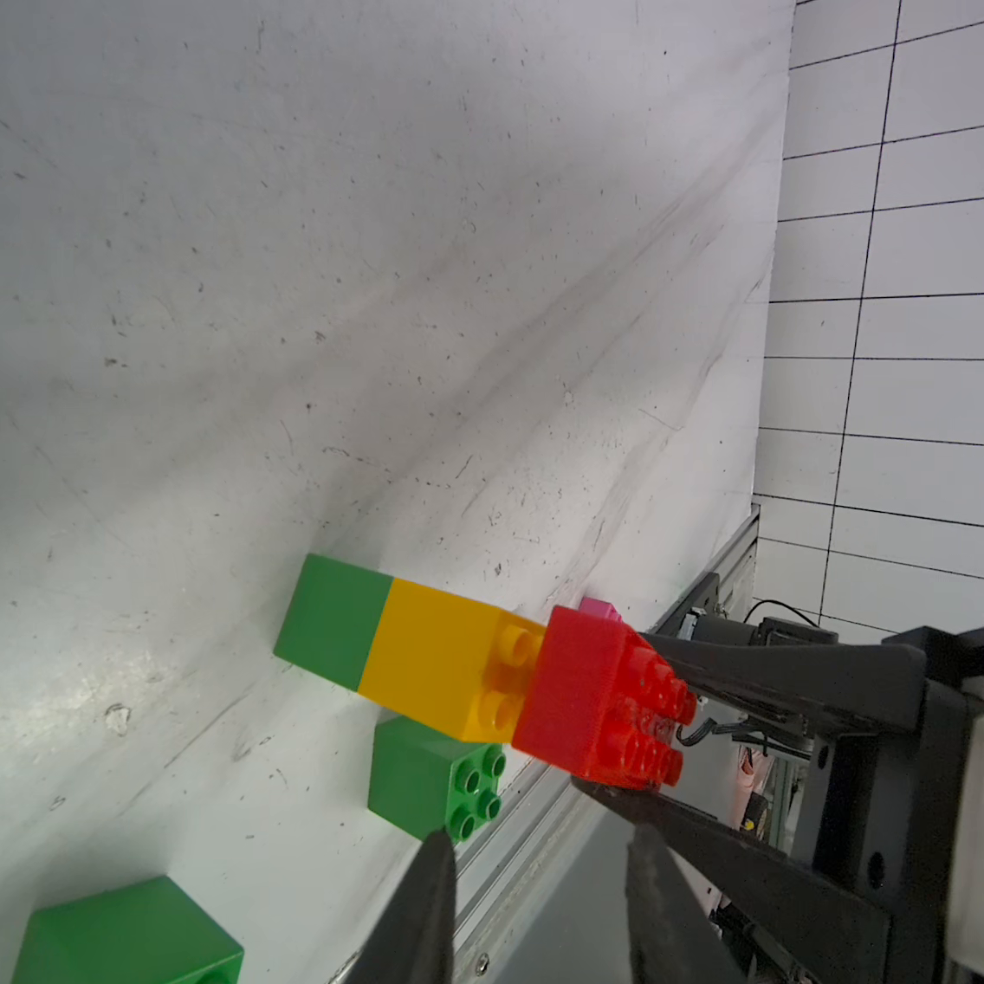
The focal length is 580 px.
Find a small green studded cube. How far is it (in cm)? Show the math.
Location: (129, 965)
Opposite edges: (18, 958), (242, 958)
Apparent size = 242 - 18 = 224 px
Actual size ~ 4.9 cm
Depth = focal length * actual size / apparent size = 580 * 4.9 / 224 = 12.7 cm
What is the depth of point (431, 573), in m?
0.238
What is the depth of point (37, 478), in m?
0.125
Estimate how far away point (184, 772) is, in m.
0.162
